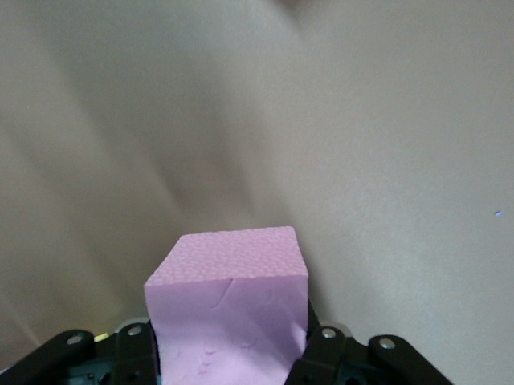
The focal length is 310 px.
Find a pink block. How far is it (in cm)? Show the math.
Location: (227, 294)
Edge pixels: (147, 305), (307, 305)
Size in the image = 307 - 147 = 160 px
True size ≈ 5.9 cm
Distance = focal length · true size / size in the image = 310 · 5.9 / 160 = 11.4 cm
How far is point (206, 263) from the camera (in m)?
0.125
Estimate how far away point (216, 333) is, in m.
0.116
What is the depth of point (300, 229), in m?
0.287
